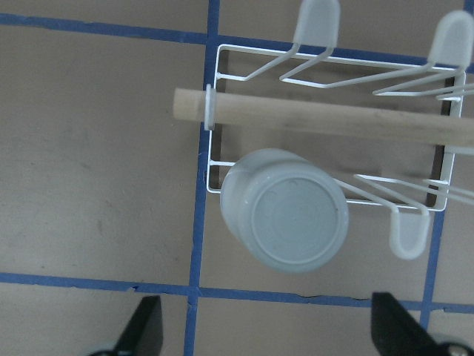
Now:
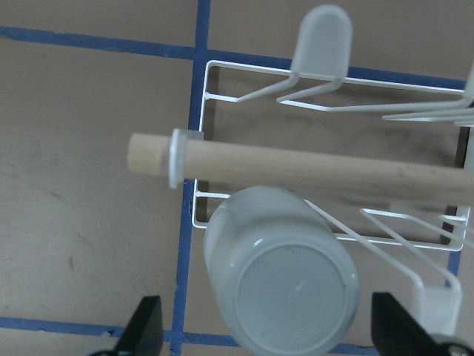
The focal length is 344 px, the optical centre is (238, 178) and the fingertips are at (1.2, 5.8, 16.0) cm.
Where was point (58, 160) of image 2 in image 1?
[87, 135]
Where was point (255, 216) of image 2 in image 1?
[265, 162]
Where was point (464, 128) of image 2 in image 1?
[446, 102]
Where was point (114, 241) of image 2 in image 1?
[137, 206]
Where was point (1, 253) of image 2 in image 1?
[38, 218]
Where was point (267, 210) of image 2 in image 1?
[275, 157]
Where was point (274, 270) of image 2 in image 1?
[282, 197]
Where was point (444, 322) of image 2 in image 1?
[414, 241]
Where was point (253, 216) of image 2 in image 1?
[264, 162]
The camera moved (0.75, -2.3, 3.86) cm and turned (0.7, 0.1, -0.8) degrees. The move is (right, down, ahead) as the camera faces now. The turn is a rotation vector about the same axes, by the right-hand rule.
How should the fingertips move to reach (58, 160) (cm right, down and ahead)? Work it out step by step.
Same point in image 1: (87, 135)
Lens distortion: small
Corrected for the turn = (87, 135) rotated by (-0.7, -0.1, 0.8) degrees = (87, 137)
Disparity in x = 87 - 58 = 29 px
Pixels from centre = 87 - 238 = -151 px
Depth = (focal length · move right - pixels from centre · move ahead) / disparity = (344 · 0.75 - (-151) · 3.86) / 29 = (258 - (-582.86)) / 29 = 840.86 / 29 = 29.0 cm
Right of the camera = (x - centre x) · depth / focal length = (58 - 238) · 29.0 / 344 = -15.2 cm
Down from the camera = (y - centre y) · depth / focal length = (160 - 178) · 29.0 / 344 = -1.5 cm
Offset = (right, down, depth) - fingertips = (-15.2, -1.5, 29.0) - (1.2, 5.8, 16.0) = (-16.4, -7.3, 13.0) cm
Between the fingers? no
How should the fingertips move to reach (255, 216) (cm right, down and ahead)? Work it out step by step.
Same point in image 1: (265, 162)
Lens distortion: small
Corrected for the turn = (265, 162) rotated by (-0.7, -0.1, 0.8) degrees = (265, 167)
Disparity in y = 167 - 216 = -49 px
Pixels from centre = 167 - 178 = -11 px
Depth = (focal length · move down - pixels from centre · move ahead) / disparity = (344 · (-2.3) - (-11) · 3.86) / (-49) = (-791.2 - (-42.46)) / (-49) = -748.74 / (-49) = 15.3 cm
Right of the camera = (x - centre x) · depth / focal length = (255 - 238) · 15.3 / 344 = 0.8 cm
Down from the camera = (y - centre y) · depth / focal length = (216 - 178) · 15.3 / 344 = 1.7 cm
Offset = (right, down, depth) - fingertips = (0.8, 1.7, 15.3) - (1.2, 5.8, 16.0) = (-0.4, -4.1, -0.7) cm
Between the fingers? no
